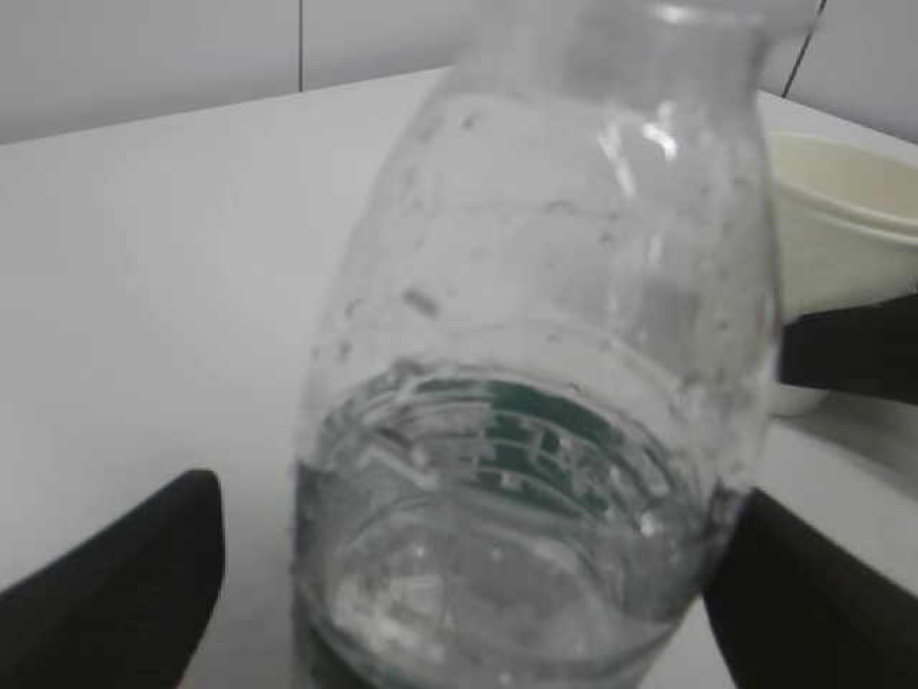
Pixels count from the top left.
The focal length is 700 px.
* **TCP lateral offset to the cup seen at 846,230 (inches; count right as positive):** 4.7
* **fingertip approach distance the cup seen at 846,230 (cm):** 11.9
